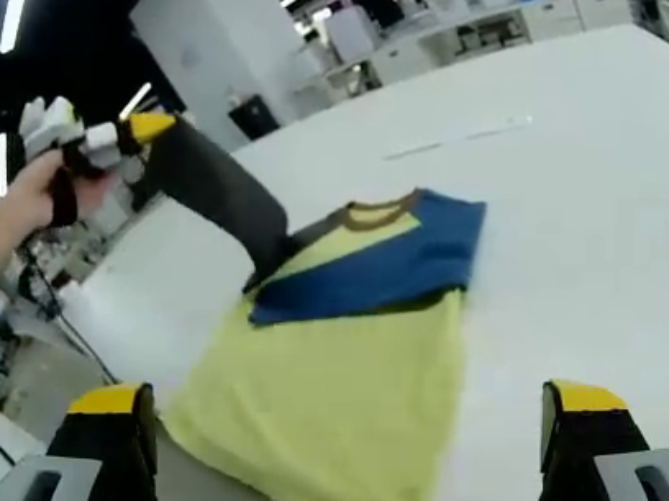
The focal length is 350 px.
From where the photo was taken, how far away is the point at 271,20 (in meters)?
2.86

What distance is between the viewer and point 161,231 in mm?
1244

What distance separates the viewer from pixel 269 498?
0.835 ft

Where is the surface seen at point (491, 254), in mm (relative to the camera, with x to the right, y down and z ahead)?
(163, 5, 338)

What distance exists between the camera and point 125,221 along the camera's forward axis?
5181 mm

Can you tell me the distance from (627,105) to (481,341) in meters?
0.47

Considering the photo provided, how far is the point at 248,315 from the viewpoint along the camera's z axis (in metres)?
0.48

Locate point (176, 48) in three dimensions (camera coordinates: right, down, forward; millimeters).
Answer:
(-1585, -1972, 2755)

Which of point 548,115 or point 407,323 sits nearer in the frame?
point 407,323

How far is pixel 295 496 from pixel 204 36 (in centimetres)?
337.9

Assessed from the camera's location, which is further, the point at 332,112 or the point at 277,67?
the point at 277,67

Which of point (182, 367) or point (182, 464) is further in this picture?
point (182, 367)

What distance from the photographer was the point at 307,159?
911 mm

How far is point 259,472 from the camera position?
27.7 cm

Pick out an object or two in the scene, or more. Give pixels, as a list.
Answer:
- white bench (648, 234)
- dark sleeve (222, 194)

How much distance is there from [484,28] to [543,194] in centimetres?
449.9

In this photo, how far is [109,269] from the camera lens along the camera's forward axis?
1.33 m

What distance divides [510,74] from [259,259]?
2.360 feet
